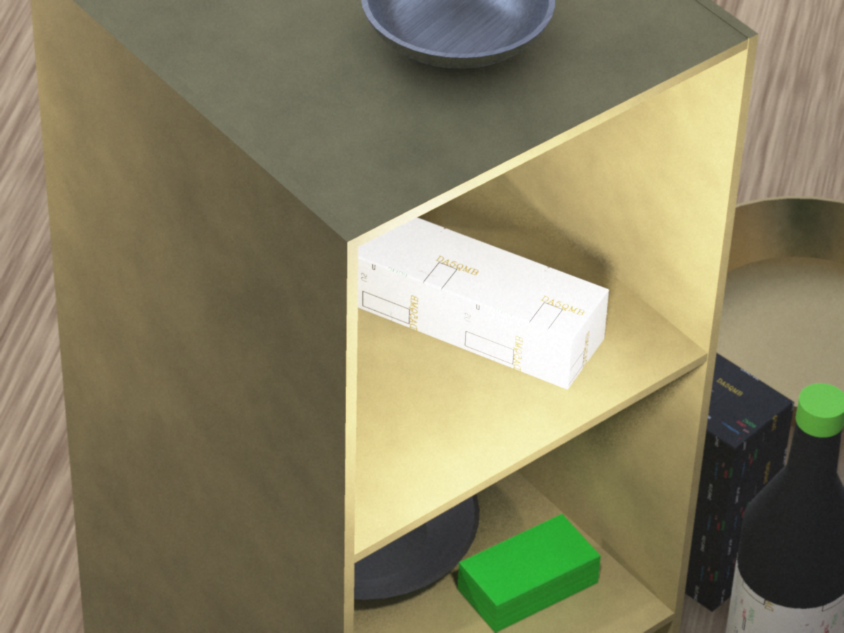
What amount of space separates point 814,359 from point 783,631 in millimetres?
405

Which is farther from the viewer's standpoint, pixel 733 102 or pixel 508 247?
pixel 508 247

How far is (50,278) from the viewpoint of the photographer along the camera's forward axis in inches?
89.82

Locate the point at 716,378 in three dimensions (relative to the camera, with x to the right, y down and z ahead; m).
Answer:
(0.201, 0.043, 1.981)

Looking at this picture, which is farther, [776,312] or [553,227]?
[776,312]

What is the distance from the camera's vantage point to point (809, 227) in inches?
90.97

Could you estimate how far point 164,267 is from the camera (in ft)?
4.94

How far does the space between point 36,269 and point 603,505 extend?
2.255ft

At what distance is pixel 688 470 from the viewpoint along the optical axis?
166.7 cm

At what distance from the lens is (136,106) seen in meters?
1.45

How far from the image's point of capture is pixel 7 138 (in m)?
2.40

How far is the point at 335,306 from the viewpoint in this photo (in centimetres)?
136.8

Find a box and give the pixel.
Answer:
(483, 299)

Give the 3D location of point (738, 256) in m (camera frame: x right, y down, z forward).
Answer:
(0.251, -0.048, 2.304)

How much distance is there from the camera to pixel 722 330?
88.66 inches

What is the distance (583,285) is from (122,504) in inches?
12.40

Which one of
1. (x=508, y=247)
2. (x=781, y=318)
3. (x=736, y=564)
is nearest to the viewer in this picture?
(x=508, y=247)

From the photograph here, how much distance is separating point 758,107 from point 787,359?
0.31 meters
